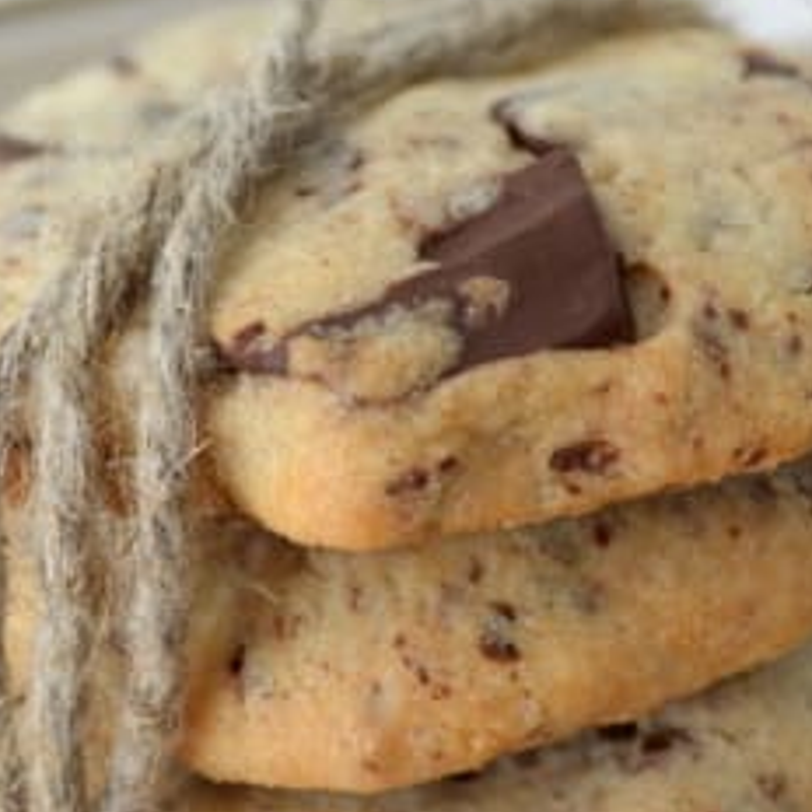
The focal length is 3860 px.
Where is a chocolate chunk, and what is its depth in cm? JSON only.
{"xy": [498, 278], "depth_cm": 23.6}
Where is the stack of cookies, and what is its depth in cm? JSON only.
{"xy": [491, 614], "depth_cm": 23.9}
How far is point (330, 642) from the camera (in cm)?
23.8
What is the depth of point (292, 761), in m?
0.24
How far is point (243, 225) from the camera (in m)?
0.24
